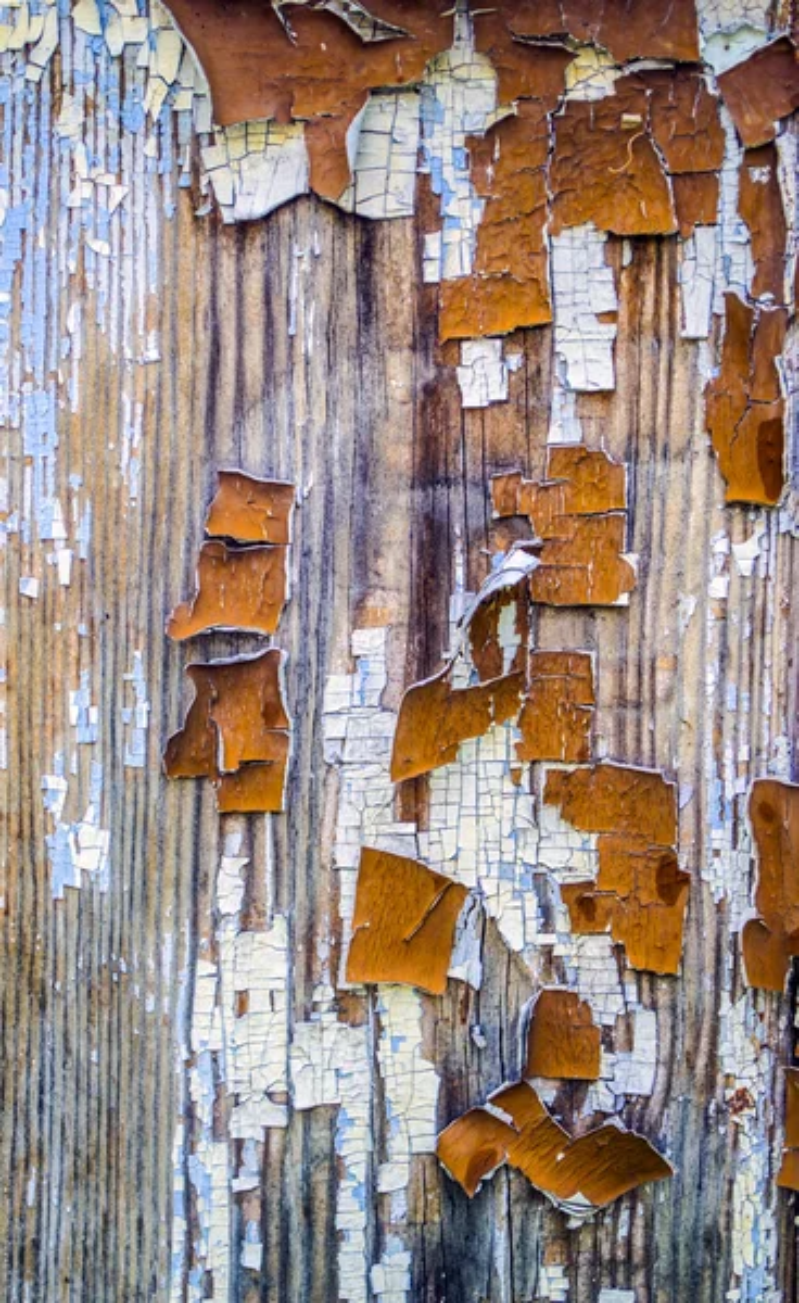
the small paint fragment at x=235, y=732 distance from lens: 12.9 inches
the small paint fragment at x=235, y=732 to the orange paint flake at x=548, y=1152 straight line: 4.3 inches
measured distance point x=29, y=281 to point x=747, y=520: 6.2 inches
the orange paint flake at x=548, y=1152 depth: 12.9 inches
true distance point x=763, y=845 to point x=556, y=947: 1.9 inches
